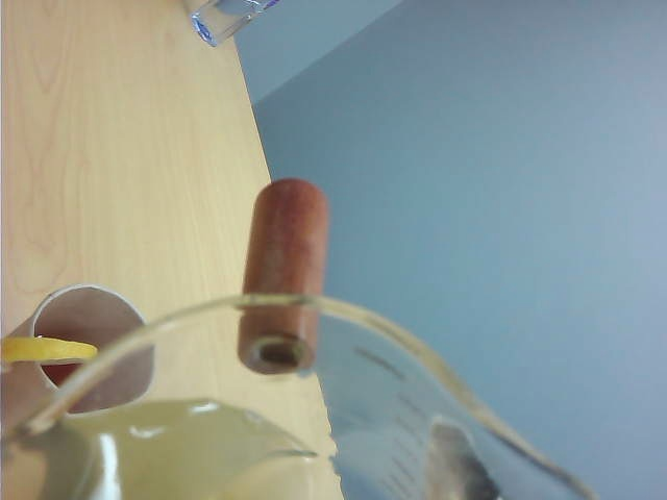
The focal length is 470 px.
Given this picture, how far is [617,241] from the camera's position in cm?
142.1

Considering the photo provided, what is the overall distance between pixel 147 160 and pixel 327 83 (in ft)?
6.321

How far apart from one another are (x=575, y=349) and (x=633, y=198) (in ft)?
1.619

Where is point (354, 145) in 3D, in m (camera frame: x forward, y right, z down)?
(2.087, 0.068, -0.455)

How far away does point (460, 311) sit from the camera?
158.6 cm

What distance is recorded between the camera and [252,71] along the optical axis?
2.364 metres

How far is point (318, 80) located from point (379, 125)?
1.668ft

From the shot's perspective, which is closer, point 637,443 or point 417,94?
point 637,443

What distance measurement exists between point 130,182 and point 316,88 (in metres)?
1.997

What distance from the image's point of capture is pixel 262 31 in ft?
7.203

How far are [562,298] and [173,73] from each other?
1255 millimetres

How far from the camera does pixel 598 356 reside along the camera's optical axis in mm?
1342

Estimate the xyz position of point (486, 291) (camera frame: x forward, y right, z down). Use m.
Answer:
(1.564, 0.483, 0.141)

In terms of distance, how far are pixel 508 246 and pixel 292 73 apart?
1.478 metres

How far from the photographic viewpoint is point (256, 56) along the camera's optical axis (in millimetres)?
2298

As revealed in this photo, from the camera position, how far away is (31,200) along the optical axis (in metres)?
0.375

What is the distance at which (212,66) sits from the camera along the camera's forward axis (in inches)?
31.10

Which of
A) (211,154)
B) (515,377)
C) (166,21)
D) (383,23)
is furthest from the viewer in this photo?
(383,23)

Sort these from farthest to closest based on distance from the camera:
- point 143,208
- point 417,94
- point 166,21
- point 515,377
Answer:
point 417,94 → point 515,377 → point 166,21 → point 143,208

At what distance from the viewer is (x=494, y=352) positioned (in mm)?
1485

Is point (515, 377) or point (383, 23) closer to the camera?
point (515, 377)

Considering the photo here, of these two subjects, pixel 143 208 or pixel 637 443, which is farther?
pixel 637 443

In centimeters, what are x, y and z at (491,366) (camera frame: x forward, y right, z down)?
(147.7, 47.2, 36.6)
